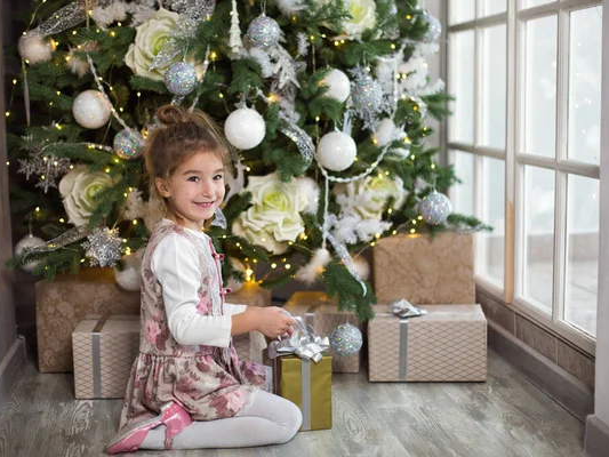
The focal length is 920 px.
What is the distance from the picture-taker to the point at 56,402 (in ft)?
10.1

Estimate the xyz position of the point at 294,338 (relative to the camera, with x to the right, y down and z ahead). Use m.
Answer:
(-0.03, 0.34, 2.85)

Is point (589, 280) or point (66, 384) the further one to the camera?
point (589, 280)

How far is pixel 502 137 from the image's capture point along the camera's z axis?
11.7 feet

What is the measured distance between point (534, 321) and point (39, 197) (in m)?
1.90

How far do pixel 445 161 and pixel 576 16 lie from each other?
1277 mm

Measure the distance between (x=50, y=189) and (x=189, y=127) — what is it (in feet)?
3.69

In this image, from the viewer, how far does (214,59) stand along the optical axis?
3159 mm

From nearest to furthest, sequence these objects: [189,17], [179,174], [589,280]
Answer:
1. [179,174]
2. [189,17]
3. [589,280]

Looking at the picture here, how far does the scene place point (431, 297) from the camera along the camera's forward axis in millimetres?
3456

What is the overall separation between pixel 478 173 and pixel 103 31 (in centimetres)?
160

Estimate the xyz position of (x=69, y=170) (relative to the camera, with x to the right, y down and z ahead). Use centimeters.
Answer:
(-85, -21, 333)

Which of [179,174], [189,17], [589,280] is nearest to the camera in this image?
[179,174]

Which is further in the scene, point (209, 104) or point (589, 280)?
point (589, 280)

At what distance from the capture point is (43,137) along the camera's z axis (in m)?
3.25

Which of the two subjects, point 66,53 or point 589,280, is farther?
point 589,280

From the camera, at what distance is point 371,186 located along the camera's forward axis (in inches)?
134

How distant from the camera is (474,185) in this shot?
3824 millimetres

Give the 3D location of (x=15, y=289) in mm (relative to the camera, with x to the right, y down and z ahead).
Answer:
(-1255, 266, 3999)

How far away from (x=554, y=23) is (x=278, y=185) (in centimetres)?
108

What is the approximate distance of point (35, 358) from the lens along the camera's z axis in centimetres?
358

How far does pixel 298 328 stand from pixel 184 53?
1.00 m

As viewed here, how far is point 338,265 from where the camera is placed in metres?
3.22
